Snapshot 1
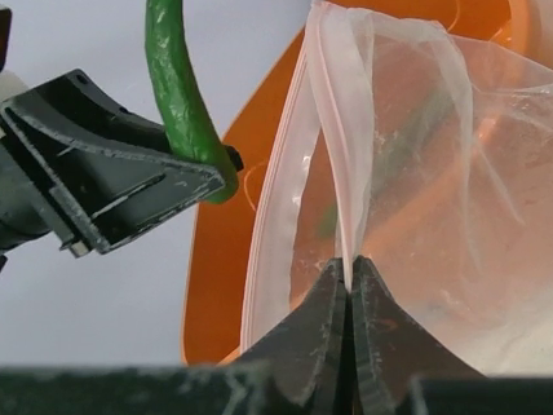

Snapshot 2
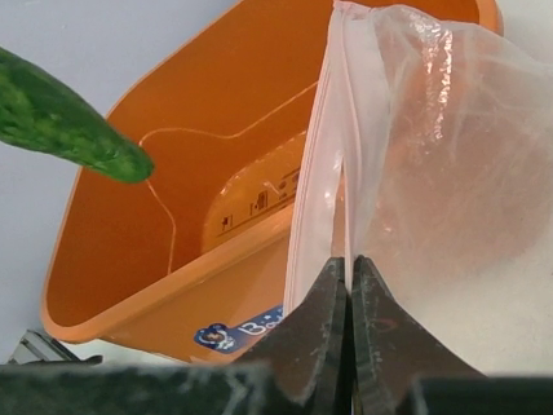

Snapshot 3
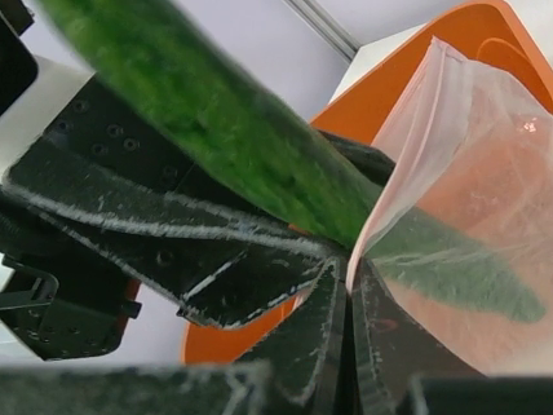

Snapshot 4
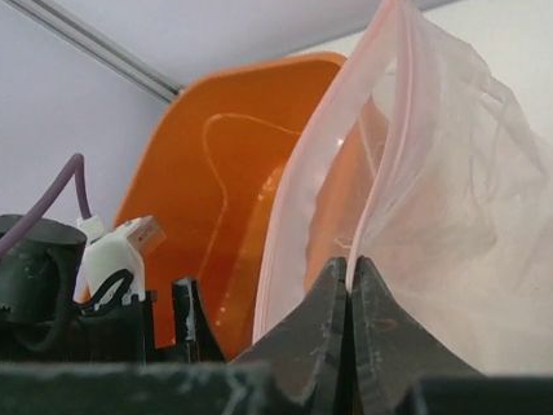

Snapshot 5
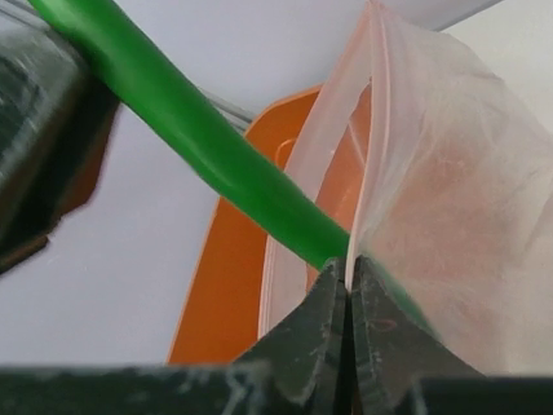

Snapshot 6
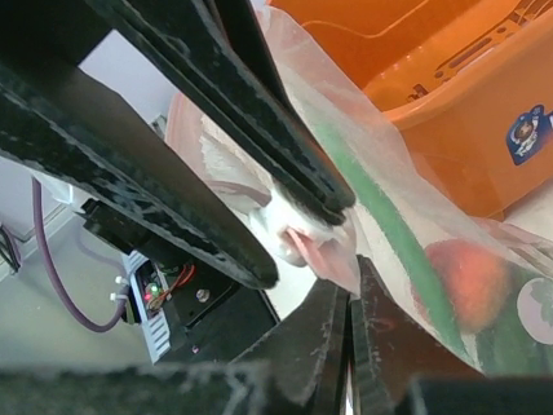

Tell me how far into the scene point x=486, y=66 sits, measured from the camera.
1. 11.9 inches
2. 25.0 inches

1

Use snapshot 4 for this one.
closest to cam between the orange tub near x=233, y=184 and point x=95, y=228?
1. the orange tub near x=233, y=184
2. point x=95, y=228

2

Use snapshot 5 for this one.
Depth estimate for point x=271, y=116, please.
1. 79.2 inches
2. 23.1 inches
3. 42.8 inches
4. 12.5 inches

2

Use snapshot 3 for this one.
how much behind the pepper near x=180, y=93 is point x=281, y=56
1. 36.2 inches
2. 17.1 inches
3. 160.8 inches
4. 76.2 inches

1

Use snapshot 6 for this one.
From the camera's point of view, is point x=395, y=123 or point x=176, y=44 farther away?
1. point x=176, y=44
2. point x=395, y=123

2

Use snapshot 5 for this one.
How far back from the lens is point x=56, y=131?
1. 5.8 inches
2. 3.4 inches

1

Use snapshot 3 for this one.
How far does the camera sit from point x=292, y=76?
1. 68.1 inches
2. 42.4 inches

2

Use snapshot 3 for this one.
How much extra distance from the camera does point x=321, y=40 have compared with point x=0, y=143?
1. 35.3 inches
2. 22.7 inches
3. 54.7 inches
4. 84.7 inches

1

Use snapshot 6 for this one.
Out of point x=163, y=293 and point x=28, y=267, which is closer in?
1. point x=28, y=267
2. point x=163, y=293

2

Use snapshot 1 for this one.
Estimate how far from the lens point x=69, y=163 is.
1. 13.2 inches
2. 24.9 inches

1

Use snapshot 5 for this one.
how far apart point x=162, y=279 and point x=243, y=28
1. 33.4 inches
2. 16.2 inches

2

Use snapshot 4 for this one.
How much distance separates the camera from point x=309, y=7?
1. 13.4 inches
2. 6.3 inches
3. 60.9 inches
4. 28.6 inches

4

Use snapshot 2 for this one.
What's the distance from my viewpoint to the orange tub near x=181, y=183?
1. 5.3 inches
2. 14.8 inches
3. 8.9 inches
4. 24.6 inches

4

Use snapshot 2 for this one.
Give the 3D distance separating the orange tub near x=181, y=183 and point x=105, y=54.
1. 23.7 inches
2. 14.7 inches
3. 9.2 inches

2

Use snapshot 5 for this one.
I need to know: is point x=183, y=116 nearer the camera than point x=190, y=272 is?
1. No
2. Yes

2

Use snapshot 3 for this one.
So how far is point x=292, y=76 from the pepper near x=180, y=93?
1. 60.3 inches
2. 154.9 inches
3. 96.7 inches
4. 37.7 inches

4

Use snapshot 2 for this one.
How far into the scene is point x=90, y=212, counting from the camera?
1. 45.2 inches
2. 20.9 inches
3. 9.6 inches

2

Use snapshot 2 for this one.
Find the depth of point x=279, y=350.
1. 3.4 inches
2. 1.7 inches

1

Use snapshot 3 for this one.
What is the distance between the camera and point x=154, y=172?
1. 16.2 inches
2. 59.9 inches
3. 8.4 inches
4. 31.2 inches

3

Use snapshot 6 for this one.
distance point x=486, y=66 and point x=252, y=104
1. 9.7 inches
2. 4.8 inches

1

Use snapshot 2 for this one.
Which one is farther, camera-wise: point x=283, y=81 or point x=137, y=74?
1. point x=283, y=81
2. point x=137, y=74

2

